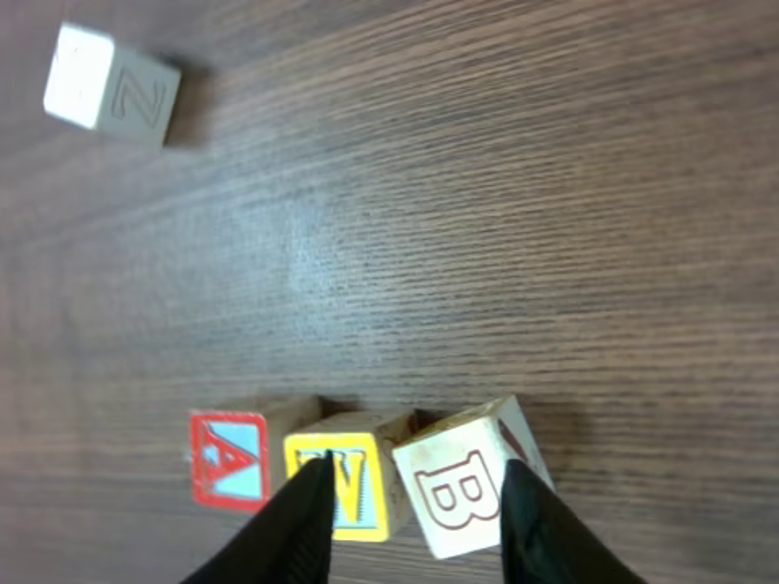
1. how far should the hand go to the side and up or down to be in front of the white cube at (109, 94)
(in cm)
10.7 to the left, then 5.8 up
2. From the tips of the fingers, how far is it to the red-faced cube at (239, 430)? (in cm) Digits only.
8.1
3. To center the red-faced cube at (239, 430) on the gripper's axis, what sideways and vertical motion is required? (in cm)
5.3 to the left, then 3.2 down
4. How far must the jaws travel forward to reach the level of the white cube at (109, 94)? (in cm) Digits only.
12.0
